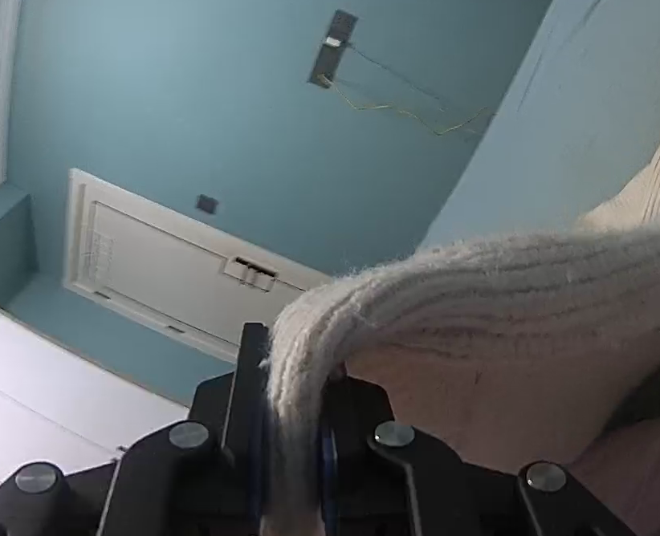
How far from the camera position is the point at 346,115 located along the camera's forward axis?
2088mm

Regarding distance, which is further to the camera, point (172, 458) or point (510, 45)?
point (510, 45)

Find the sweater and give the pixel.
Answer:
(527, 301)

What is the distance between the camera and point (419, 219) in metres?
2.26

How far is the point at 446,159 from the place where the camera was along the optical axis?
2.09 meters

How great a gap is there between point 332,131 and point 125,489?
2.17 m

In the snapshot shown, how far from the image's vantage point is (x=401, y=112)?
2036 mm

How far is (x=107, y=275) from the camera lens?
2822mm

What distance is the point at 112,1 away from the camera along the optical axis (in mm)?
1932

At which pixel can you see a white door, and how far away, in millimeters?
[167,261], 2688 millimeters

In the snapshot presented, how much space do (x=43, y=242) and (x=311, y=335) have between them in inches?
128.28

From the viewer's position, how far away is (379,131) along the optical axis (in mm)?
2099

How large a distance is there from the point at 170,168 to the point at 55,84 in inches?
32.08

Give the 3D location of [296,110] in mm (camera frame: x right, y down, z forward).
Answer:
(-144, -698, 2110)

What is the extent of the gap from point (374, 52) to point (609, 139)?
1.64 m

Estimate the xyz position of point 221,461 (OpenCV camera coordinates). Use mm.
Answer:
(-18, 33, 77)

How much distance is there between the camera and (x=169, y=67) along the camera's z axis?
6.834ft

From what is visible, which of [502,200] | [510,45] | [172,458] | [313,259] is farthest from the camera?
[313,259]

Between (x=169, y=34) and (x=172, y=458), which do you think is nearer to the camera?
(x=172, y=458)
